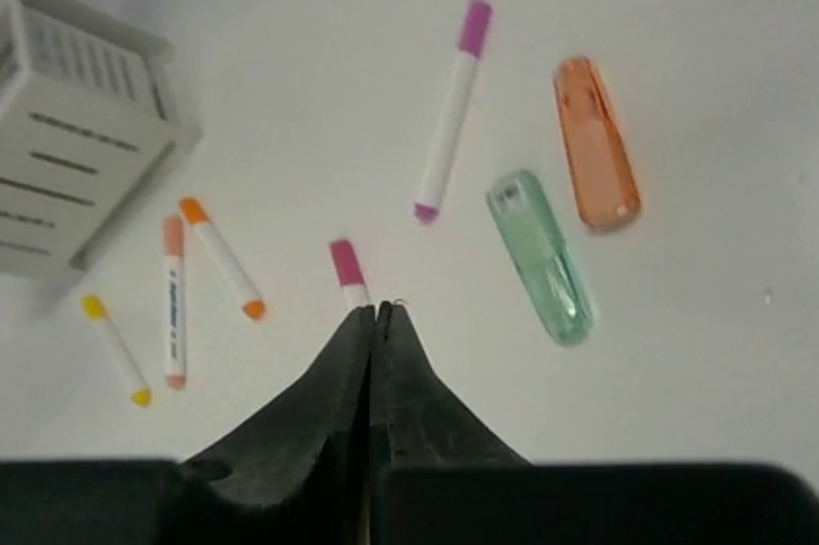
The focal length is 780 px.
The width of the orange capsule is 2 centimeters.
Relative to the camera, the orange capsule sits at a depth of 33 centimeters.
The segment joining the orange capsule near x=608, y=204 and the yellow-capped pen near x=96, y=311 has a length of 43 centimeters.
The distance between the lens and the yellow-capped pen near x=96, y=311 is 60 centimeters.
